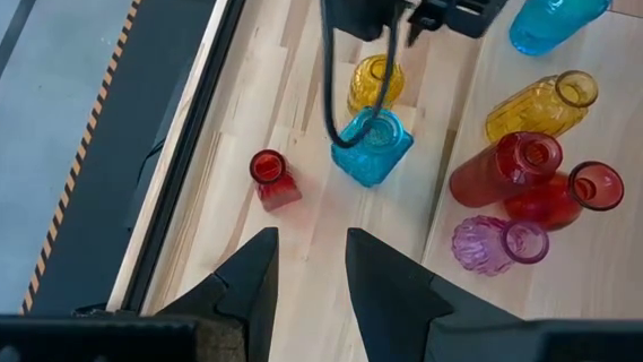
L/R of the red vase at (271,178) w.r.t. gripper: Left.
axial distance tip to the red vase at (271,178): 25.6 cm.
